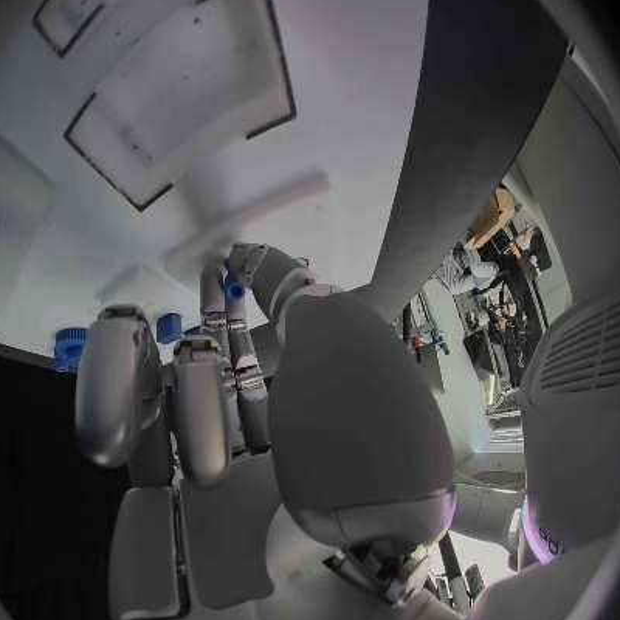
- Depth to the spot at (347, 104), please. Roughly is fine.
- About 8 centimetres.
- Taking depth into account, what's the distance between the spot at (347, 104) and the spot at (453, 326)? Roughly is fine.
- About 361 centimetres.
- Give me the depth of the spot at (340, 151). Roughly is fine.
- About 10 centimetres.
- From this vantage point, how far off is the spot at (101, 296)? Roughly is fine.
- About 10 centimetres.
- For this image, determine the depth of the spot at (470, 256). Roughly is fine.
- About 201 centimetres.
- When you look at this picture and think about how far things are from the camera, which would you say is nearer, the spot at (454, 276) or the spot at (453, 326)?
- The spot at (454, 276).
